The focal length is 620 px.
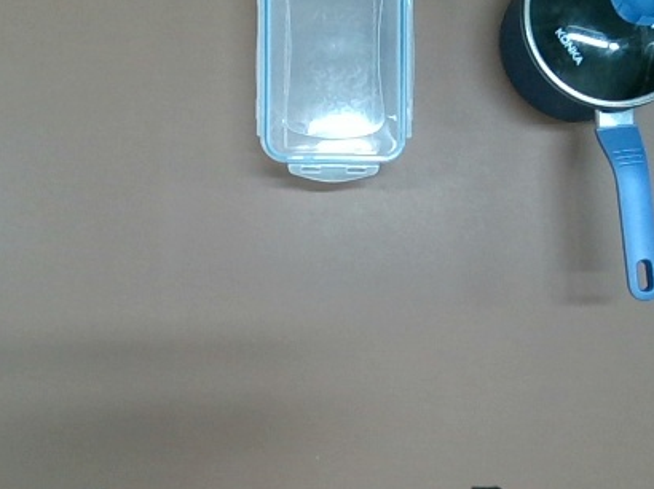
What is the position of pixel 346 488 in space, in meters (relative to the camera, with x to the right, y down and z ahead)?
(0.021, 0.255, 0.631)

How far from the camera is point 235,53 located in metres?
0.630

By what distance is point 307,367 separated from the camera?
24.81 inches

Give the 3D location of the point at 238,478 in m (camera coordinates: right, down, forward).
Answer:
(-0.092, 0.243, 0.628)

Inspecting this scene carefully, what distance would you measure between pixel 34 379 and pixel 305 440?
0.284 metres

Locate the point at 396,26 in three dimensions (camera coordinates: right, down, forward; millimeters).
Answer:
(67, -210, 604)

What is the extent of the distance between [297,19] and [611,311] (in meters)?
0.435

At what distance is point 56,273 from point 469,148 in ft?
1.439

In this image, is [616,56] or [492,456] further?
[492,456]

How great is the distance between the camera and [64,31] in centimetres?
62.5

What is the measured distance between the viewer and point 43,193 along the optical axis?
62.4cm

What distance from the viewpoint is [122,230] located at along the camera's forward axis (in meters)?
0.626

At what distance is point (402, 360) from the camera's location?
633mm

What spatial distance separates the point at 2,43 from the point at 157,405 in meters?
0.395

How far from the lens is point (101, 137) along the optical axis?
0.626 meters

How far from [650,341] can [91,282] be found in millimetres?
582

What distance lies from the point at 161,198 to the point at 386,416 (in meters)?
0.321

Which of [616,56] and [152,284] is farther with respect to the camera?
[152,284]

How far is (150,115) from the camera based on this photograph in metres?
0.627

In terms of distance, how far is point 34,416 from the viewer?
622 mm
